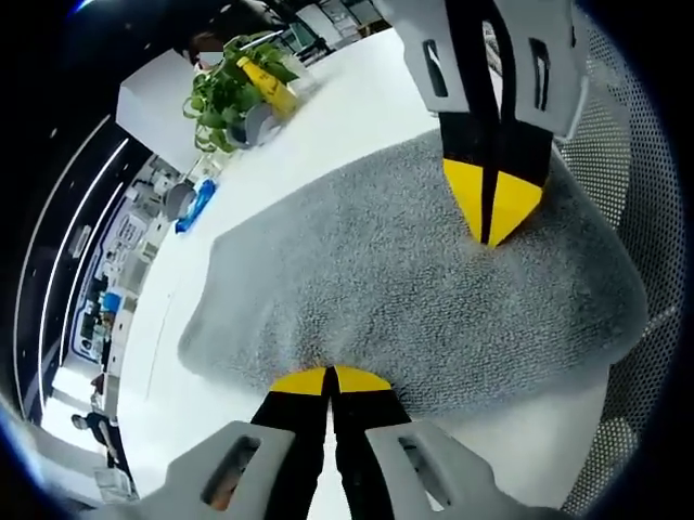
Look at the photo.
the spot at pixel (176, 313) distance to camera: 31.6 cm
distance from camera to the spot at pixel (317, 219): 18.4 cm
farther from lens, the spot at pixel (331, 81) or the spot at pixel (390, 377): The spot at pixel (331, 81)
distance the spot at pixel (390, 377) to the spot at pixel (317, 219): 13.2 cm
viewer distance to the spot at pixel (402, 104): 22.3 cm
